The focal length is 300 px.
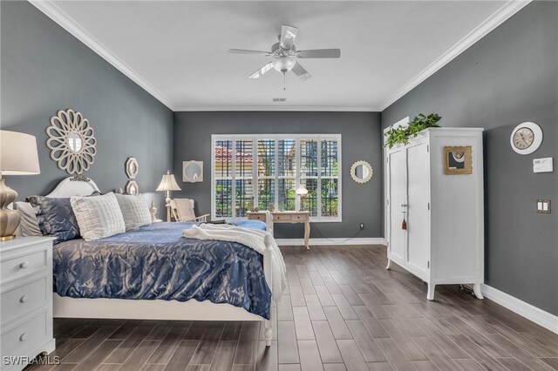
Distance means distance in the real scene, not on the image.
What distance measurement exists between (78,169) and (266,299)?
99.4 inches

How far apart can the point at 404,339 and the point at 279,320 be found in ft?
3.42

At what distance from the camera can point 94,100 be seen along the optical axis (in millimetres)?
3531

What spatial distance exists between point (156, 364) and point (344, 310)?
1.72 metres

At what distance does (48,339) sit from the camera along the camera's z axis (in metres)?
2.13

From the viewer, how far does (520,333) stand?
2.42m

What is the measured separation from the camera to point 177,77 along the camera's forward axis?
15.0 ft

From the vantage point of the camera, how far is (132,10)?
2854mm

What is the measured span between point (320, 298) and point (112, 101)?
3.60 metres

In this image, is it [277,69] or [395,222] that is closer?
[277,69]

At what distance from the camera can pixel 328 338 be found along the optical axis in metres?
2.37

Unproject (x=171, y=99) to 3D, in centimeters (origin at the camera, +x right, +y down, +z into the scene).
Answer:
(-207, -165, 570)

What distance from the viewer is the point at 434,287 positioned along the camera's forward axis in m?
3.36

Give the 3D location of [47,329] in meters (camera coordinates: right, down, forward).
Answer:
(-1.67, 1.04, 2.14)

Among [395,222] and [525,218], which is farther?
[395,222]

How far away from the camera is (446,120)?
4.04 m

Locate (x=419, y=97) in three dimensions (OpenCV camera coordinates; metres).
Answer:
(2.25, -1.41, 4.73)

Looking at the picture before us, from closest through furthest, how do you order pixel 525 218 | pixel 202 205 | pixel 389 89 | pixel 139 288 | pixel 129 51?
pixel 139 288 → pixel 525 218 → pixel 129 51 → pixel 389 89 → pixel 202 205

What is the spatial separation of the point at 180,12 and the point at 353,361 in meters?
3.35

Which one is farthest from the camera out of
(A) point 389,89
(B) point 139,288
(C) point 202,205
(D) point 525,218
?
(C) point 202,205

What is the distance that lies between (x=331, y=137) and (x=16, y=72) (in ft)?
16.8

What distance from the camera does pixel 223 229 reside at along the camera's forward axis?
2.69 meters

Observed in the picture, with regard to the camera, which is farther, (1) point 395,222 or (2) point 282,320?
(1) point 395,222
